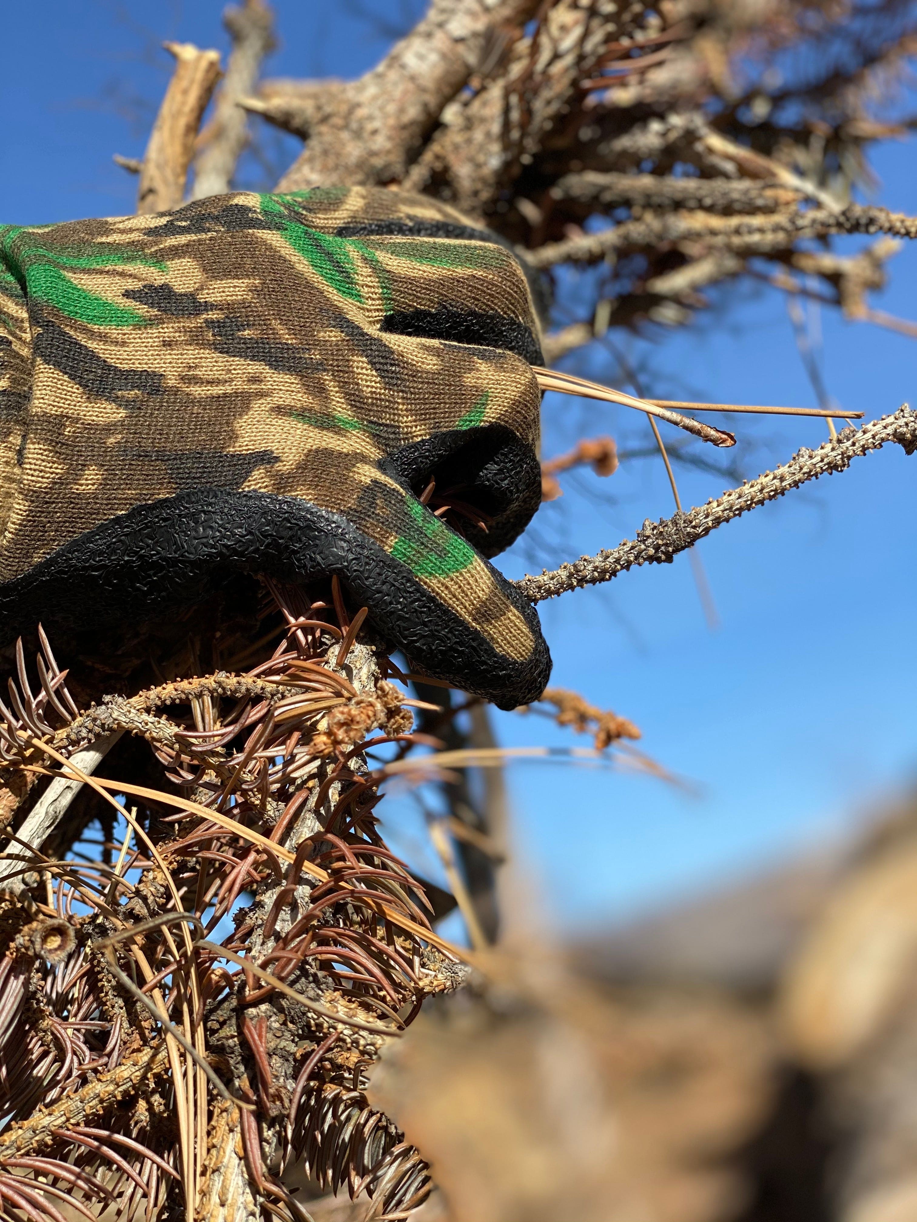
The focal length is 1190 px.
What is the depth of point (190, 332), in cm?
23.0
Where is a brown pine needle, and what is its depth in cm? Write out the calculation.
Position in the image: (630, 402)
Edges: (535, 370), (735, 441)
Apparent span = √((735 - 535)² + (441 - 370)²) = 212 px
True span ≈ 4.4 cm
Depth = focal length · true span / apparent span = 1190 · 4.4 / 212 = 24.7 cm
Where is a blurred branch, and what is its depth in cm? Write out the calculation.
Position in the image: (176, 128)
Edges: (147, 215), (198, 49)
Apparent span = √((198 - 147)² + (215 - 49)²) = 174 px
True span ≈ 5.6 cm
Depth = focal length · true span / apparent span = 1190 · 5.6 / 174 = 38.3 cm
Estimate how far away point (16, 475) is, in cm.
22.3
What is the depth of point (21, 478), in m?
0.218
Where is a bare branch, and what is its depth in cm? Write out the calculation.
Position in the image: (673, 192)
Edges: (553, 187), (795, 199)
Apparent span = √((795 - 553)² + (199 - 187)²) = 242 px
True span ≈ 7.9 cm
Depth = focal length · true span / apparent span = 1190 · 7.9 / 242 = 38.8 cm
